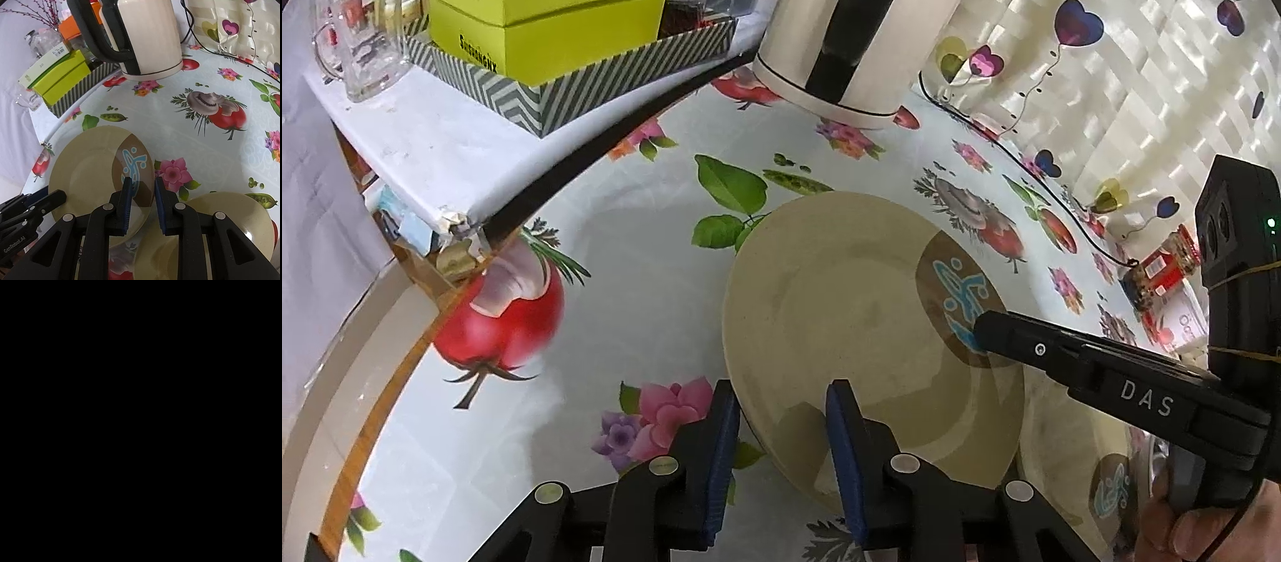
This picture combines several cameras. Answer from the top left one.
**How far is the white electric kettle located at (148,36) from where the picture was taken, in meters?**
That's 0.172 meters.

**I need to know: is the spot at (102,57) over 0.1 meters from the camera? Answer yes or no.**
yes

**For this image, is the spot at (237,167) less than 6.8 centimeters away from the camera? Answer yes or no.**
no

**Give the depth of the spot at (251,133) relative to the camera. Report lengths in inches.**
The camera is 5.2 inches from the spot at (251,133).

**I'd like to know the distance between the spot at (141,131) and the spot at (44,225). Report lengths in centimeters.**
Just about 23.0 centimeters.

